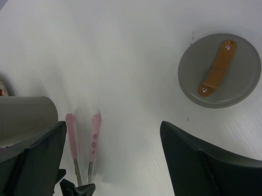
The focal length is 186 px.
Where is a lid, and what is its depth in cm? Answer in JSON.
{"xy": [219, 71], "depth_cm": 25.3}
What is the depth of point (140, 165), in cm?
34.0
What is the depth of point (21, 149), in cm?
8.9
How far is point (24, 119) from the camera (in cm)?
36.2
